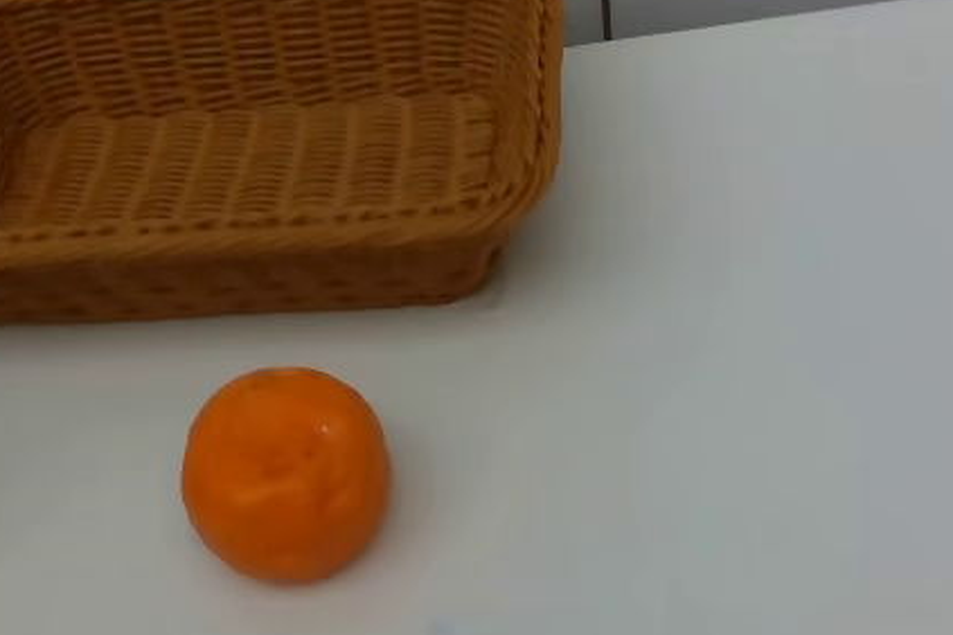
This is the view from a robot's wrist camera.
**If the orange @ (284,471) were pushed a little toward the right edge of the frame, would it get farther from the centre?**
no

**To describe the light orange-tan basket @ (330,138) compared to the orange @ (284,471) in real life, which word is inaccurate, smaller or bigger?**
smaller

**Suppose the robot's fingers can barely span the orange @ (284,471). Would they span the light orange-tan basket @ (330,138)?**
no

